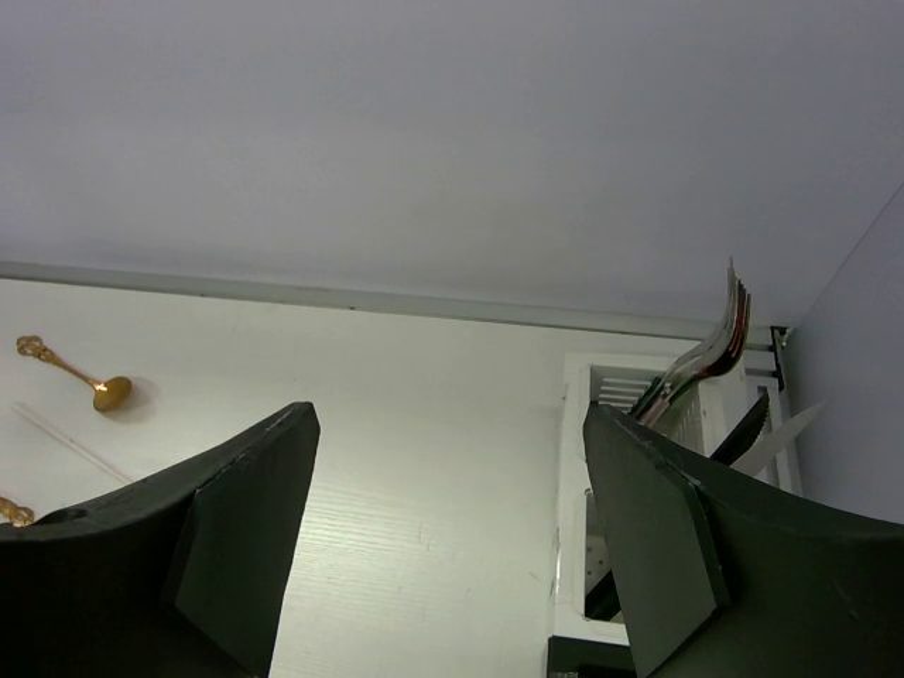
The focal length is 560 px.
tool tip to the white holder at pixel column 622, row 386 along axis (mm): 162
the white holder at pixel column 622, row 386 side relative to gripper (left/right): right
